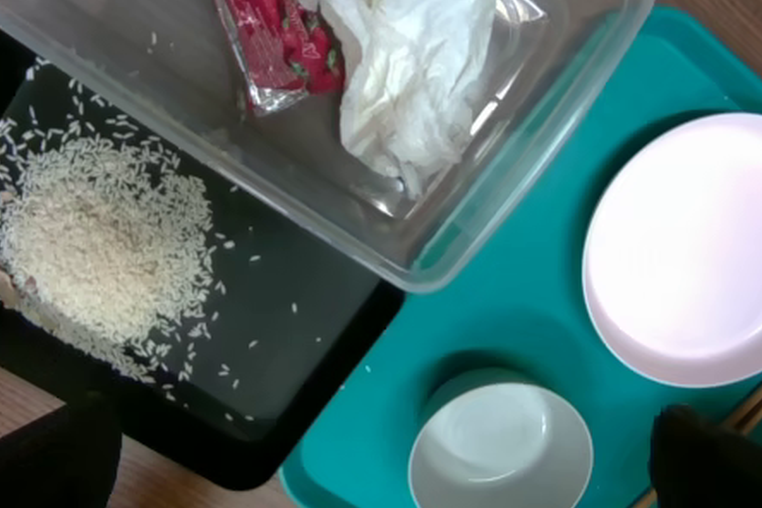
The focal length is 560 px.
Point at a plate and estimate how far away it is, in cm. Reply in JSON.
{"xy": [719, 237], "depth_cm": 38.3}
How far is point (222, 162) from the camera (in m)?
0.26
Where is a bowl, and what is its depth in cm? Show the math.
Location: (501, 448)
Opposite edges: (412, 452), (591, 452)
Span in the image = 591 - 412 = 179 px
Physical span ≈ 11.9 cm
Depth = focal length * physical span / span in the image = 560 * 11.9 / 179 = 37.2 cm
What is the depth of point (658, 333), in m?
0.40
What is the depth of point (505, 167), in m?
0.32
